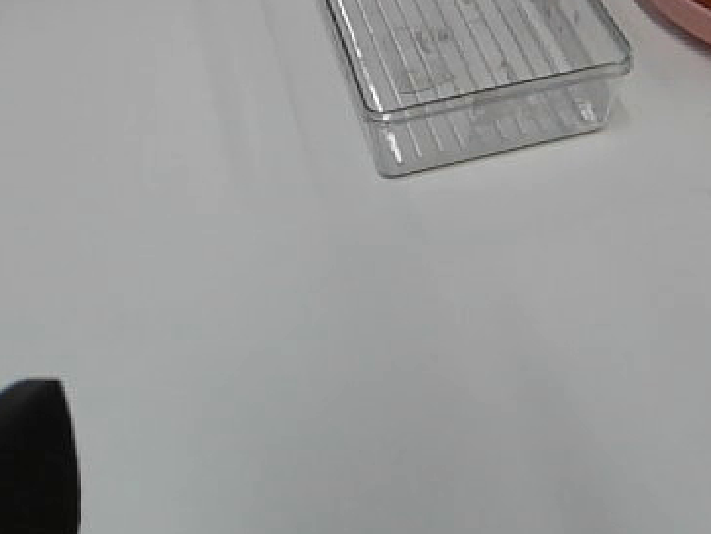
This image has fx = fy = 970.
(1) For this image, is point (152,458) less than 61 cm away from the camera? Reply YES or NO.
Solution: YES
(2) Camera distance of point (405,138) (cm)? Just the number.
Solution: 45.5
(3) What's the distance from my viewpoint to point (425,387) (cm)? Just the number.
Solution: 40.4
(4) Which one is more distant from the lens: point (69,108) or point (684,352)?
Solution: point (69,108)
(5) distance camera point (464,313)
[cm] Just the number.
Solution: 42.4
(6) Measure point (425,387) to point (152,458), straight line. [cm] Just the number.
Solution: 11.1
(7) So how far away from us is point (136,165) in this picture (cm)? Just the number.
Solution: 48.8
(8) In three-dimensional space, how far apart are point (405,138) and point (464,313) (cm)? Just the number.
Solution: 9.0
